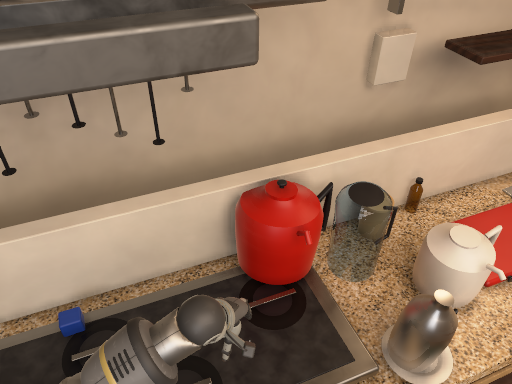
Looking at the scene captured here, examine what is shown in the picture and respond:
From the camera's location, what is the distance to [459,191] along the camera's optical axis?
1628mm

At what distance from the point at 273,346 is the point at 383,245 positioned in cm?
54.3

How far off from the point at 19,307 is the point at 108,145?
0.607 meters

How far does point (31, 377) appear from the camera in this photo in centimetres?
101.0

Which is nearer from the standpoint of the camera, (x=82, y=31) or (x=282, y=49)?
(x=82, y=31)

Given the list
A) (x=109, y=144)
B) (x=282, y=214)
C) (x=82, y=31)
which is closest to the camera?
(x=82, y=31)

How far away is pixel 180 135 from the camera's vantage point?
1.594m

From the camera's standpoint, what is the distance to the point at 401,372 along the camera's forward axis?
105.6 centimetres

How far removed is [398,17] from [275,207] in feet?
3.362

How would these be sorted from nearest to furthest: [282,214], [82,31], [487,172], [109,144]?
[82,31]
[282,214]
[109,144]
[487,172]

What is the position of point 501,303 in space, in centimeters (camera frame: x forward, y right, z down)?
(123.2, 71.4, 32.4)

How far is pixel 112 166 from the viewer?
1.562 metres

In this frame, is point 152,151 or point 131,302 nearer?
point 131,302

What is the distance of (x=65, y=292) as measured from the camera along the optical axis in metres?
1.184

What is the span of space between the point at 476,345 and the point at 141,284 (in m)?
0.950

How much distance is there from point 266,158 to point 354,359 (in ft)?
3.200

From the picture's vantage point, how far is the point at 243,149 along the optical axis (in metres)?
1.750

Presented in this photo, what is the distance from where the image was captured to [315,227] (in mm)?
1136

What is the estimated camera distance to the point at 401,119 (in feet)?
6.579

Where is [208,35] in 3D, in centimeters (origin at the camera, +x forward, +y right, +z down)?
(59.3, -6.6, -21.9)

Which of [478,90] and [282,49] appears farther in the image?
[478,90]

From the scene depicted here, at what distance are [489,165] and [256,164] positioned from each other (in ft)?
3.009

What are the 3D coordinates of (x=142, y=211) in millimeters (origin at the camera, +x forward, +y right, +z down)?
(1117, -299, 51)
